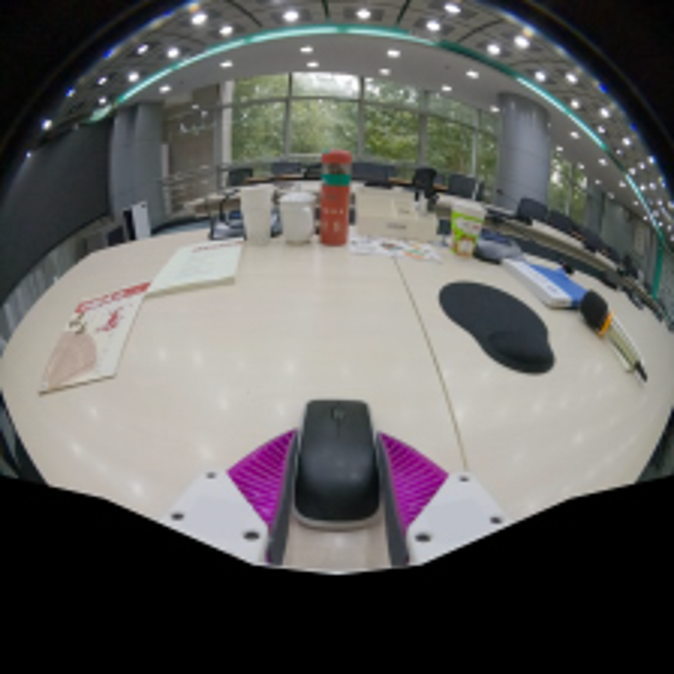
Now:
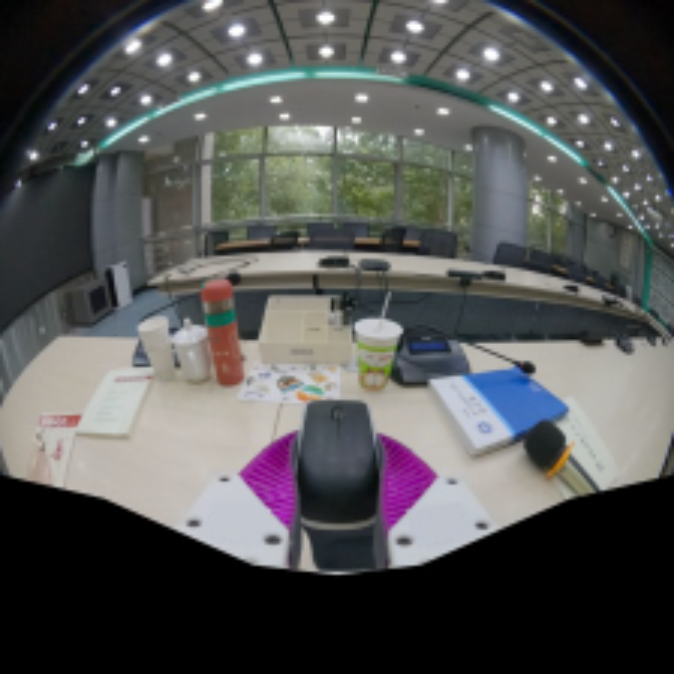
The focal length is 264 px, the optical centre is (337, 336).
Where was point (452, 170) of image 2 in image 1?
[478, 126]
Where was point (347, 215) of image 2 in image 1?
[373, 158]
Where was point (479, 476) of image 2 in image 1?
[559, 319]
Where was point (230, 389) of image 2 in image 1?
[337, 247]
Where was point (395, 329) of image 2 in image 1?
[481, 209]
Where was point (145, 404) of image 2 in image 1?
[243, 260]
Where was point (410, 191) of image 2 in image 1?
[431, 142]
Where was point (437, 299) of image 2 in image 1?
hidden
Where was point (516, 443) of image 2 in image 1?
[572, 311]
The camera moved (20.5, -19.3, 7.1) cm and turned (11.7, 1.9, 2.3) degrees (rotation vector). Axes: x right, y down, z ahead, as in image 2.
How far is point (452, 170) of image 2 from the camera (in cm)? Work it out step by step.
Match in image 1: (478, 126)
Lens distortion: too large to triangulate
Estimated depth ≈ 449.5 cm
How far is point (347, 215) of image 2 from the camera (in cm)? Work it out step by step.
Match in image 1: (373, 158)
Lens distortion: too large to triangulate
Estimated depth ≈ 486.6 cm
